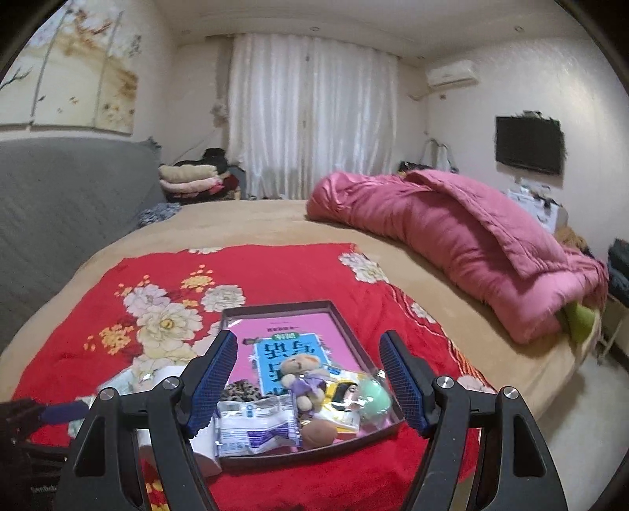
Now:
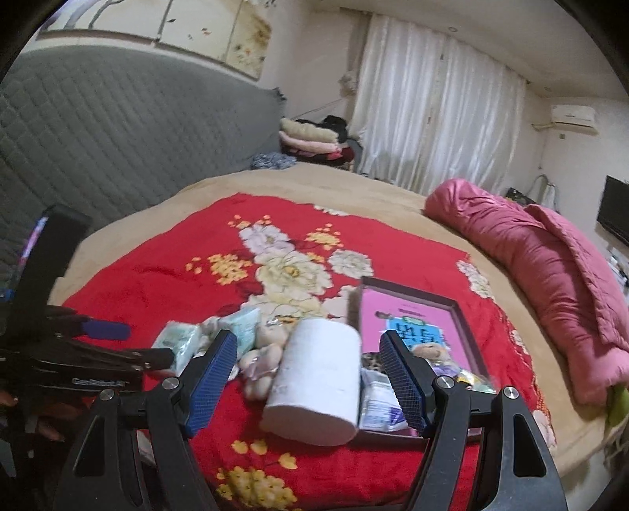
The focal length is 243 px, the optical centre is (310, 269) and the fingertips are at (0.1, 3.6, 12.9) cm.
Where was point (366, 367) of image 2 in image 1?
[224, 399]
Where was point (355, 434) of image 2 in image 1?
[218, 462]
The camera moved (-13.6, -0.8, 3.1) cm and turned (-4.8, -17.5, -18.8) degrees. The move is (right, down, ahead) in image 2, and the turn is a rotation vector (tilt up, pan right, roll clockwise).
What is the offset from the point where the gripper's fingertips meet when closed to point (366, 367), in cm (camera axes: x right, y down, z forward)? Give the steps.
Match in image 1: (224, 399)
Lens distortion: too large to triangulate
Depth ~ 27.6 cm
Right of the camera ~ 6.9 cm
Down from the camera ~ 12.1 cm
Offset = (right, down, depth) - fingertips = (6.9, 12.1, 27.6) - (0.1, 3.6, 12.9) = (6.8, 8.5, 14.7) cm
If I closed now, would that point be between the fingertips? no
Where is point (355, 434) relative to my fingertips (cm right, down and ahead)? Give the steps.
Match in image 1: (218, 462)
Lens distortion: too large to triangulate
Depth ~ 18.7 cm
Right of the camera ~ 4.3 cm
Down from the camera ~ 15.5 cm
Offset = (right, down, depth) - fingertips = (4.3, 15.5, 18.7) - (0.1, 3.6, 12.9) = (4.2, 11.9, 5.8) cm
If I closed now, would that point be between the fingertips? no
